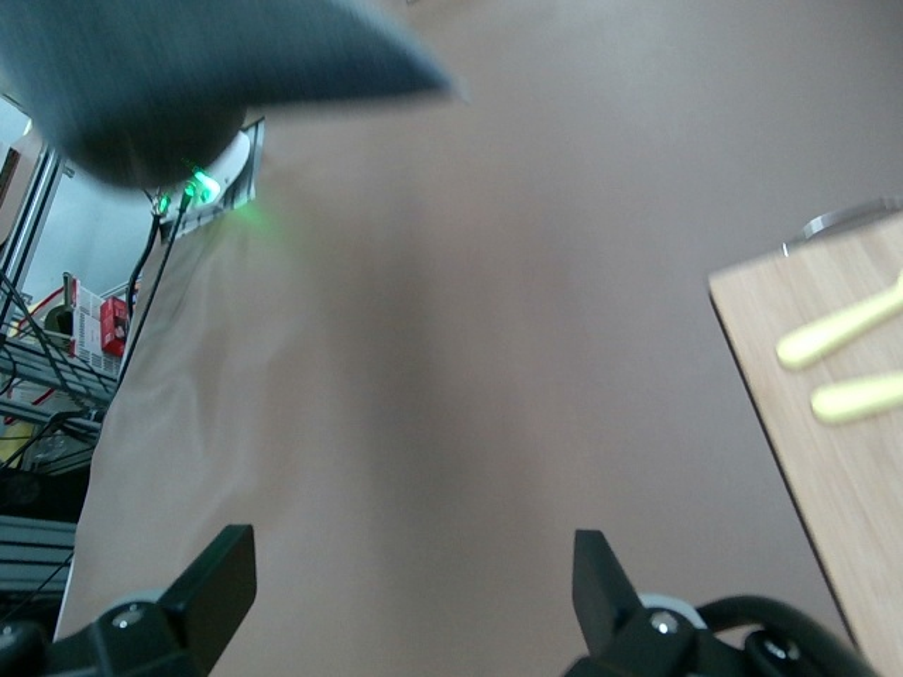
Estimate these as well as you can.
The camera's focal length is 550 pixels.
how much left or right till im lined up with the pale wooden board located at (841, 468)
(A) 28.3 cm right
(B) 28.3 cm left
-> A
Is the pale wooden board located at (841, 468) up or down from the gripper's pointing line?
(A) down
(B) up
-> A
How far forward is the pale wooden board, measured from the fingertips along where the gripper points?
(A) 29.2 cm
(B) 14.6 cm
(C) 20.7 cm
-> C
